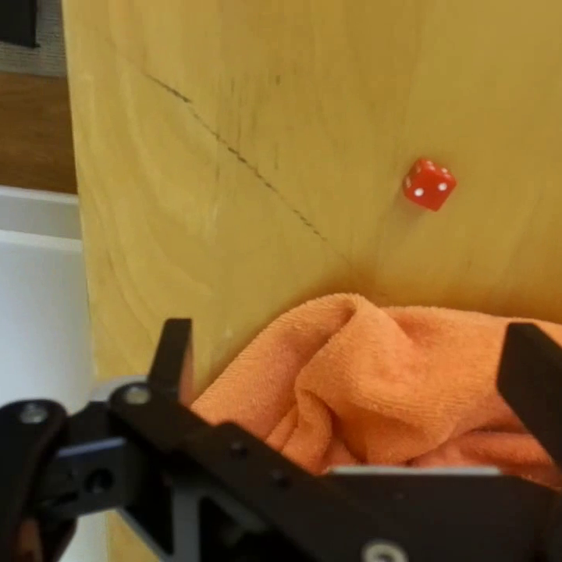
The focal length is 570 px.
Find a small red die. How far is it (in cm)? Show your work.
Pixel: (428, 185)
Edges: (408, 172), (447, 198)
Size in the image = sqrt((447 - 408)^2 + (198 - 172)^2) = 47 px
Physical size: about 1.9 cm
Depth = focal length * physical size / size in the image = 570 * 1.9 / 47 = 23.0 cm
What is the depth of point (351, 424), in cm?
27.0
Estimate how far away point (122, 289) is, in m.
0.298
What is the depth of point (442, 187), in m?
0.239
